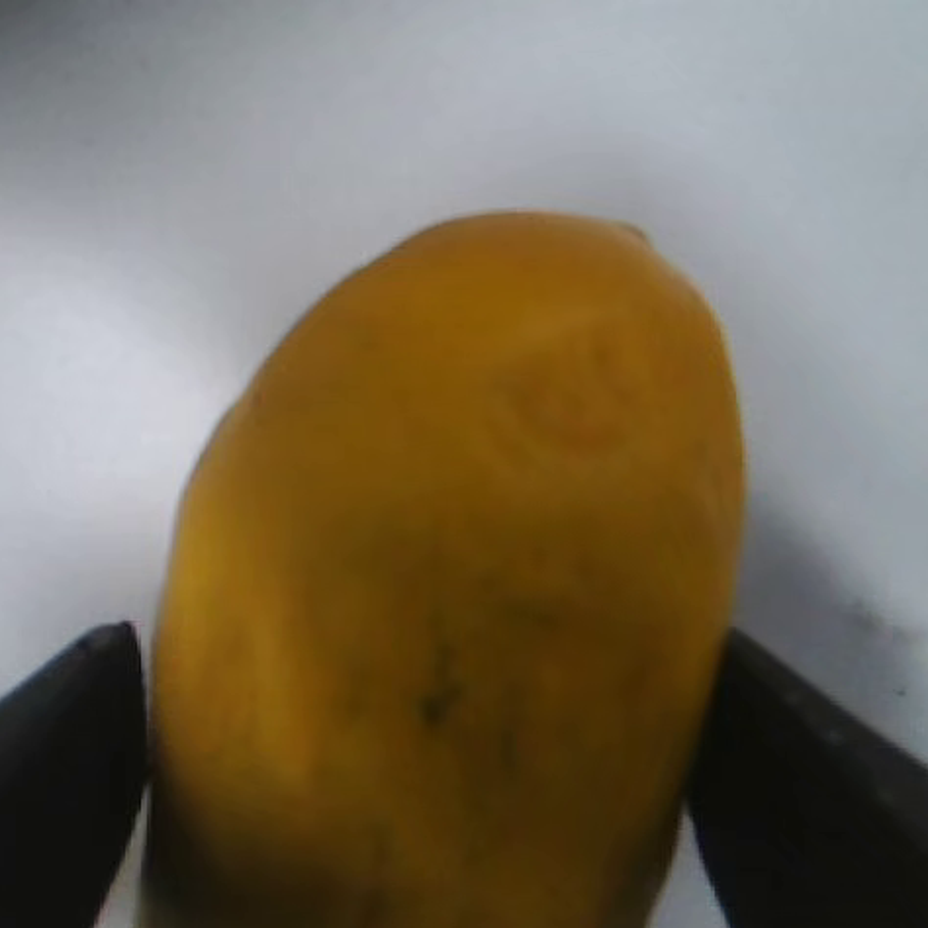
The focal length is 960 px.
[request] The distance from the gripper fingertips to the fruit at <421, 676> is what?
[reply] The gap between the jaw tips and the fruit at <421, 676> is about 4.1 centimeters.
